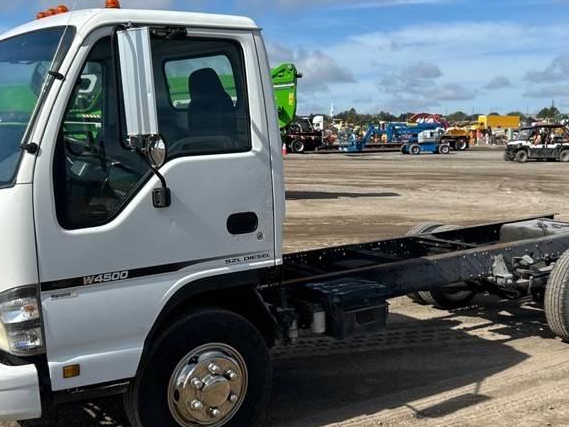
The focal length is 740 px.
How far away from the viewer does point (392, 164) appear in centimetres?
3323

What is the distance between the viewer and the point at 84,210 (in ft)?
12.7

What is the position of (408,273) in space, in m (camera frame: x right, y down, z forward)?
(0.94, 0.46, 5.57)

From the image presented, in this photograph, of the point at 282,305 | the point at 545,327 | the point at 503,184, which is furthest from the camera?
the point at 503,184

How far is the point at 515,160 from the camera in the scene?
3609 cm

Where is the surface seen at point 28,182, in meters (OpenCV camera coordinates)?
(-1.25, -0.15, 3.66)

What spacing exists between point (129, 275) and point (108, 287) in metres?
0.13

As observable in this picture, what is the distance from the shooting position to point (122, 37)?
3.88 metres

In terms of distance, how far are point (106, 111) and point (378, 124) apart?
44.6 m

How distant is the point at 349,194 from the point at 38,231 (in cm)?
1595

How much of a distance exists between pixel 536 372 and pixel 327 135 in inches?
1585

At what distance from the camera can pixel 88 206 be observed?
3.87 meters

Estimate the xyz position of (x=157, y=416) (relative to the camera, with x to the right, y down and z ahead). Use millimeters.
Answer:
(-717, 1148, 4161)

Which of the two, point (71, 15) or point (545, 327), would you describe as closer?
point (71, 15)

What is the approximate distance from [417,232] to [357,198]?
10795 mm

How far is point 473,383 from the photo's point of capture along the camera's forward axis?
5.58 m

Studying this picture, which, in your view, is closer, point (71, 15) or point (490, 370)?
point (71, 15)

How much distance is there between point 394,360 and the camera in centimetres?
612

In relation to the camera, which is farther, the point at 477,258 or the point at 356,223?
the point at 356,223

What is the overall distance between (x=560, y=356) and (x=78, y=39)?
4.63 m

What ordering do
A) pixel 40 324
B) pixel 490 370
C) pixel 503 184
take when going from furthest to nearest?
pixel 503 184, pixel 490 370, pixel 40 324

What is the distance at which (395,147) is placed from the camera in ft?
149

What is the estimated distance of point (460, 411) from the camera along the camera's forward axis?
5.03 meters
